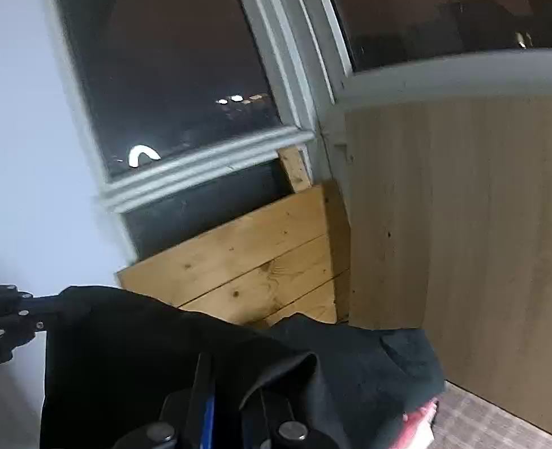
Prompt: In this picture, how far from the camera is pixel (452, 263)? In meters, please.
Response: 0.446 m

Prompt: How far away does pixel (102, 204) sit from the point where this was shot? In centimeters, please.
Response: 48.1 cm

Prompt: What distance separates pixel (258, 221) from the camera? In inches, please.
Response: 23.7 in

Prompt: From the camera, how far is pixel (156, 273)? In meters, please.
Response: 0.516 m

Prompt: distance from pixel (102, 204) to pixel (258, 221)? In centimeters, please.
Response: 26.0 cm

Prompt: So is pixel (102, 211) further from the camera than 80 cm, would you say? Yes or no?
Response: No

